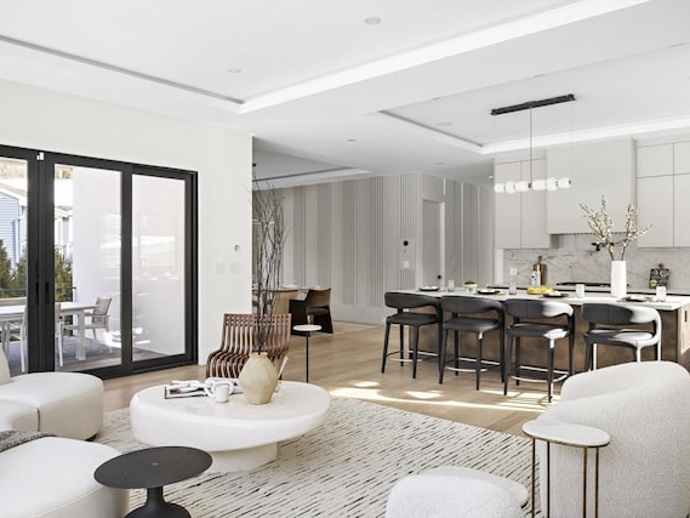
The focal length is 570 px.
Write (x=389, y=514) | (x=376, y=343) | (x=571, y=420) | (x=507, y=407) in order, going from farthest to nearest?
(x=376, y=343)
(x=507, y=407)
(x=571, y=420)
(x=389, y=514)

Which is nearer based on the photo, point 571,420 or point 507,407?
point 571,420

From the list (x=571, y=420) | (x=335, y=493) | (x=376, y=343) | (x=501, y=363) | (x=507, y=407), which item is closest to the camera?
(x=571, y=420)

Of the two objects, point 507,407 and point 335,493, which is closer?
point 335,493

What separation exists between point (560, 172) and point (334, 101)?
12.4 ft

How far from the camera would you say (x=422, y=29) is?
418 centimetres

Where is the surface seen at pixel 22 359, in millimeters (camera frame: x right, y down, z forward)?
(-2921, 912, 5193)

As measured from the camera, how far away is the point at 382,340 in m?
8.46

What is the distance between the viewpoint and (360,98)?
546 centimetres

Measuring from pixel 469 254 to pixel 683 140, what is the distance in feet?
16.8

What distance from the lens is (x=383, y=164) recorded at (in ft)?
31.0

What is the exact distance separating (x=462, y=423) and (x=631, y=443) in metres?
1.96

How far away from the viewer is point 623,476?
242cm

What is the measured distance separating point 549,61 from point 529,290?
2.53 metres

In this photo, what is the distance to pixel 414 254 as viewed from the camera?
10286mm

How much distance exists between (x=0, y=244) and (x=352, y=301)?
22.4ft

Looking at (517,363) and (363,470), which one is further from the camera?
(517,363)

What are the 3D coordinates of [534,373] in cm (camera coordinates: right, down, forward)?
(196, 118, 584)

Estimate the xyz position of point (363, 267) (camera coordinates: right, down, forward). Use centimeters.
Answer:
(35, 16, 1092)

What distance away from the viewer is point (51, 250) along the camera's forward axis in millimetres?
5381

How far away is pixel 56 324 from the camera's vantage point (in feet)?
17.8

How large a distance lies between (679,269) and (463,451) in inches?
206

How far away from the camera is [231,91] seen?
570 centimetres
